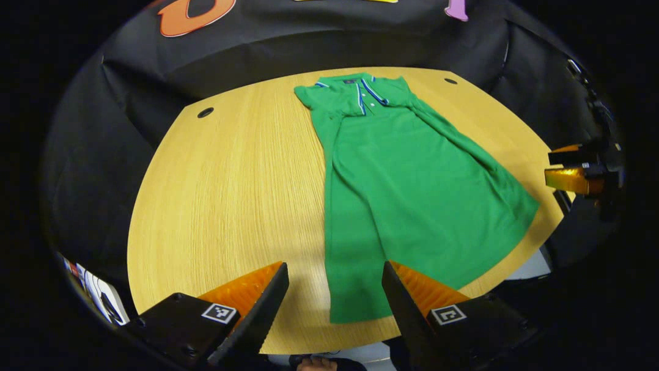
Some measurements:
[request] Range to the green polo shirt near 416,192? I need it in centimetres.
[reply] ~24.4 centimeters
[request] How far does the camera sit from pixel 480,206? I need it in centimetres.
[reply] ~21.8 centimeters
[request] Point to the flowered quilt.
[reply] I can't tell, because I don't see any flowered quilt.
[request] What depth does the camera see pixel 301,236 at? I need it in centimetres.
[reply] ~22.3 centimeters
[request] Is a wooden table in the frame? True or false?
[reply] true
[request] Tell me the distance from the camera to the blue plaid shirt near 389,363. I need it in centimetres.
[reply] This image doesn't seem to have a blue plaid shirt in it.
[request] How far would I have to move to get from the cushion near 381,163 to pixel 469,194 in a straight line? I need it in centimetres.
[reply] I'd need a view that shows the cushion, and this one doesn't.
